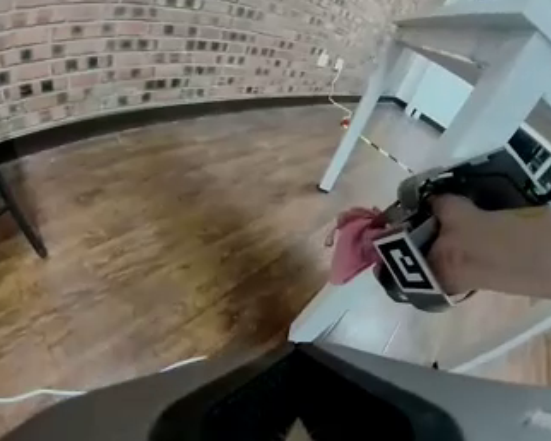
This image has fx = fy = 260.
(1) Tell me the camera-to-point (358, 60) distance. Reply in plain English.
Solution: Seen from the camera, point (358, 60) lies at a depth of 205.7cm.
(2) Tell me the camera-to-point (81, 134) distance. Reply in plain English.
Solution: Seen from the camera, point (81, 134) lies at a depth of 91.4cm.
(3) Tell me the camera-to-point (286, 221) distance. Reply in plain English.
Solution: Seen from the camera, point (286, 221) lies at a depth of 97.0cm.
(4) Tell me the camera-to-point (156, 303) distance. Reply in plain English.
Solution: Seen from the camera, point (156, 303) lies at a depth of 61.2cm.
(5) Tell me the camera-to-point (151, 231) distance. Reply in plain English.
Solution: Seen from the camera, point (151, 231) lies at a depth of 75.4cm.
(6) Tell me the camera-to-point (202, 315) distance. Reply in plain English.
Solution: Seen from the camera, point (202, 315) lies at a depth of 62.9cm.
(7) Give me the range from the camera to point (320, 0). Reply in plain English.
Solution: In camera coordinates, point (320, 0) has a depth of 128.4cm.
